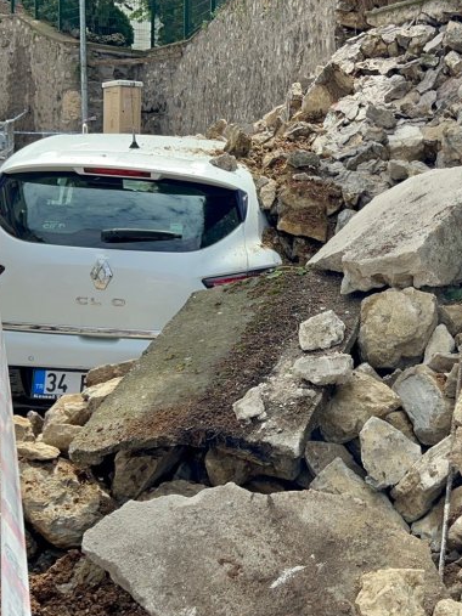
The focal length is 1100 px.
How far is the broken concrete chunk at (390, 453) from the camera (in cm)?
441.8
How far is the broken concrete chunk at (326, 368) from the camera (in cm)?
469.1
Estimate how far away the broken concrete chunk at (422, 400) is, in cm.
464.1
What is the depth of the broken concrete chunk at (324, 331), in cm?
501.6
